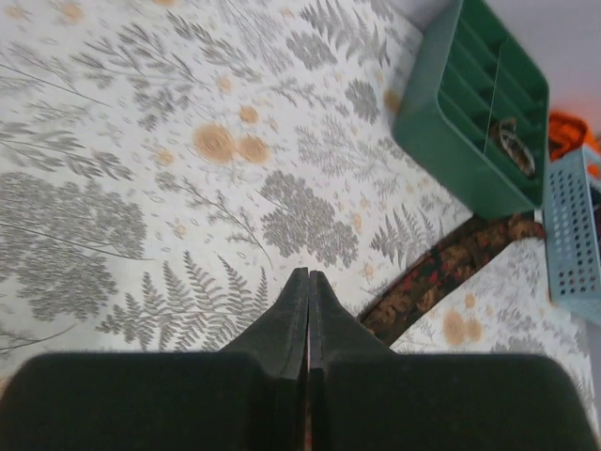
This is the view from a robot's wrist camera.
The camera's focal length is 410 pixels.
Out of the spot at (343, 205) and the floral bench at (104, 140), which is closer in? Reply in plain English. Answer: Going with the floral bench at (104, 140).
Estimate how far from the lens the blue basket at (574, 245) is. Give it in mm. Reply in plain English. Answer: Close to 652 mm.
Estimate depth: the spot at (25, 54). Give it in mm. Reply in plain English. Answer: The depth is 318 mm.
